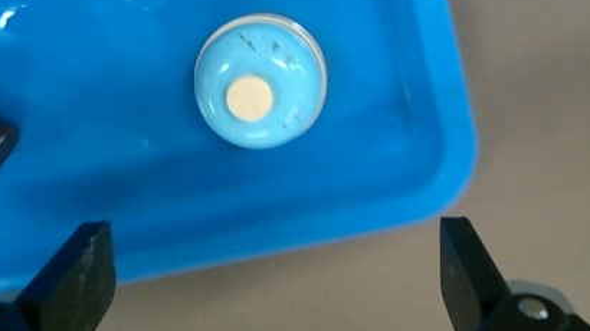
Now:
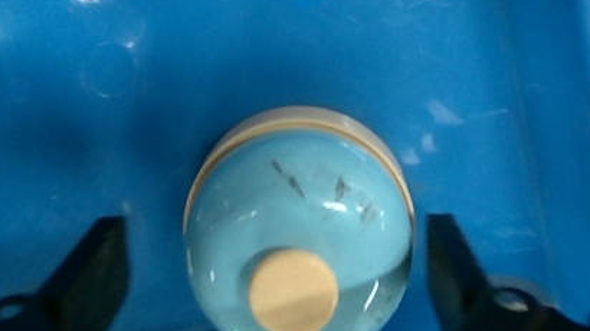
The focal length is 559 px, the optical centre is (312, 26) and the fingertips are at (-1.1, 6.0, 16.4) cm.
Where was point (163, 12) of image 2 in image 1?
out of view
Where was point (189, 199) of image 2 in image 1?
[197, 62]
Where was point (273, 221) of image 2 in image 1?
[239, 62]
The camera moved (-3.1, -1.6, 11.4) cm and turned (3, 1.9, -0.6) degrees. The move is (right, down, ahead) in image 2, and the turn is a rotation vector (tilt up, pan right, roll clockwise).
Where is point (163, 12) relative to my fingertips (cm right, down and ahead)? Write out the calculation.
In image 1: out of view, so can't triangulate
Depth ≈ 16.0 cm
Right of the camera = (x − centre x) × depth ÷ focal length = (163 − 312) × 16.0 ÷ 559 = -4.3 cm
Down from the camera = (y − centre y) × depth ÷ focal length = (12 − 26) × 16.0 ÷ 559 = -0.4 cm
From the fingertips = (right, down, depth) − fingertips = (-4.3, -0.4, 16.0) − (-1.1, 6.0, 16.4) = (-3.2, -6.4, -0.4) cm
Is that point where the fingertips would close? no
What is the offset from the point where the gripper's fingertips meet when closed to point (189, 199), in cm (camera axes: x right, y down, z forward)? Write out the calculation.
In image 1: (197, 62)
Lens distortion: small
Corrected for the turn = (197, 62) rotated by (-3, -1.9, 0.6) degrees = (176, 91)
Parallax in y = 91 − 199 = -108 px
Pixels from centre = 91 − 26 = 65 px
Depth = (focal length × move down − pixels from centre × move ahead) ÷ parallax = (559 × (-1.6) − 65 × 11.4) ÷ (-108) = (-894.4 − 741) ÷ (-108) = -1635.4 ÷ (-108) = 15.1 cm
Right of the camera = (x − centre x) × depth ÷ focal length = (189 − 312) × 15.1 ÷ 559 = -3.3 cm
Down from the camera = (y − centre y) × depth ÷ focal length = (199 − 26) × 15.1 ÷ 559 = 4.7 cm
From the fingertips = (right, down, depth) − fingertips = (-3.3, 4.7, 15.1) − (-1.1, 6.0, 16.4) = (-2.2, -1.3, -1.3) cm
Is that point where the fingertips would close? maybe
